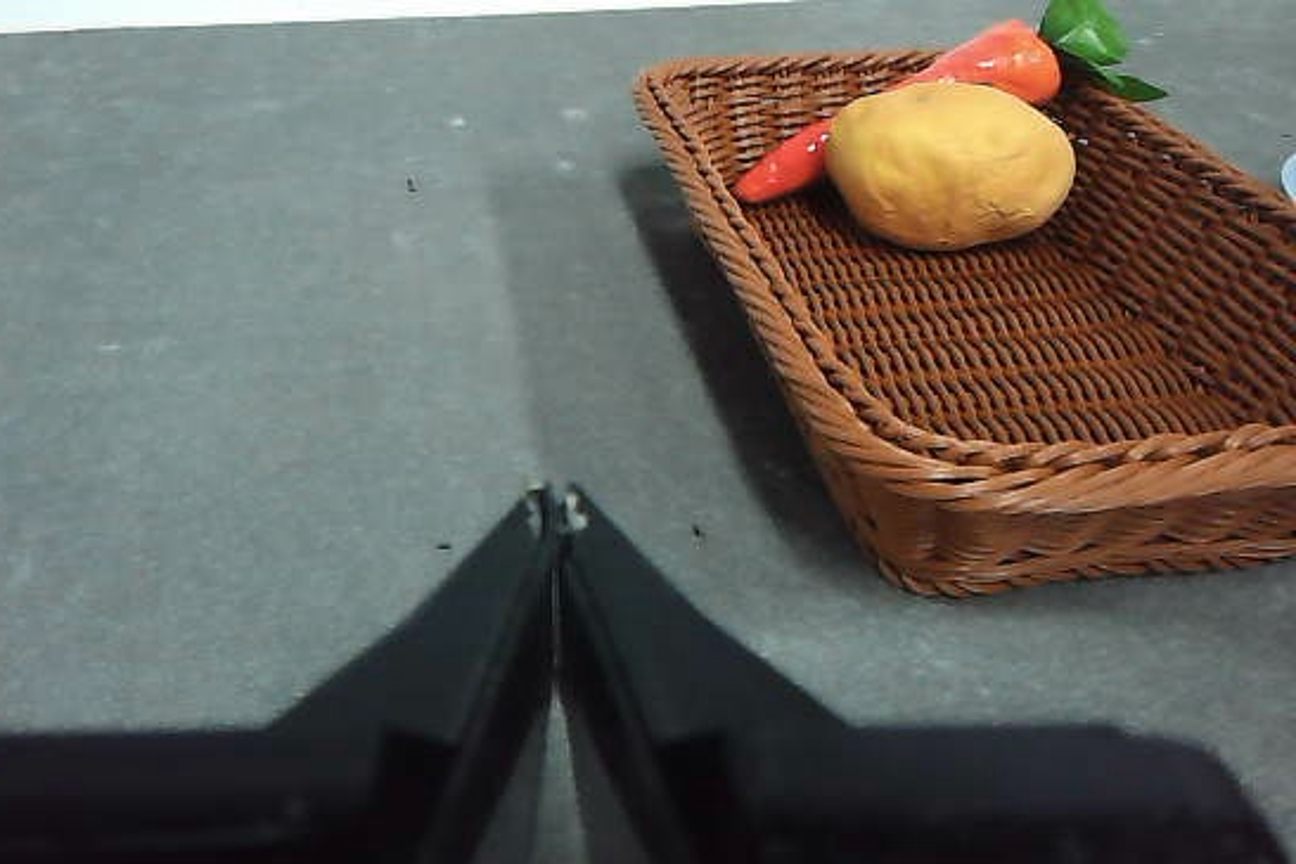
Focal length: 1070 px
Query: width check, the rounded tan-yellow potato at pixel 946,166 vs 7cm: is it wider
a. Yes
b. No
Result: a. Yes
